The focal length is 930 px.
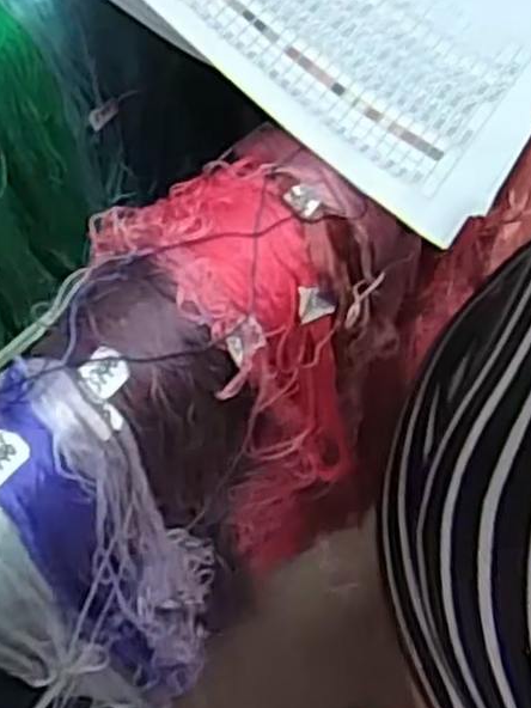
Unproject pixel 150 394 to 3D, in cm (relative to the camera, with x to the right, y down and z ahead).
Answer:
(-5.6, 1.8, 44.9)

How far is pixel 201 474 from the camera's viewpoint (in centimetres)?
54.4

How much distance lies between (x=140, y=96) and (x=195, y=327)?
0.602 ft

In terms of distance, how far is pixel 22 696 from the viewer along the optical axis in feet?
1.865

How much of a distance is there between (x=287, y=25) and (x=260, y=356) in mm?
182

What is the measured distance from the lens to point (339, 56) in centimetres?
50.4

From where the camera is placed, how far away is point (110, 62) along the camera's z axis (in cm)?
53.4

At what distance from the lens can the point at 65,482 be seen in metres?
0.437

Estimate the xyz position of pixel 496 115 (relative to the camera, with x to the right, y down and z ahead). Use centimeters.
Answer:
(12.5, -13.0, 50.9)

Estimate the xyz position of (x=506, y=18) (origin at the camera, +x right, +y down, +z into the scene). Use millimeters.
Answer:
(137, -192, 531)

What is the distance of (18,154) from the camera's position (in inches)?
20.41

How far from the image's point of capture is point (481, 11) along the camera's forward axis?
1.742 ft

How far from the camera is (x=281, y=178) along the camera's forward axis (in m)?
0.490

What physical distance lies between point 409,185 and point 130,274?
0.499 feet

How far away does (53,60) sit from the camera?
1.662 feet
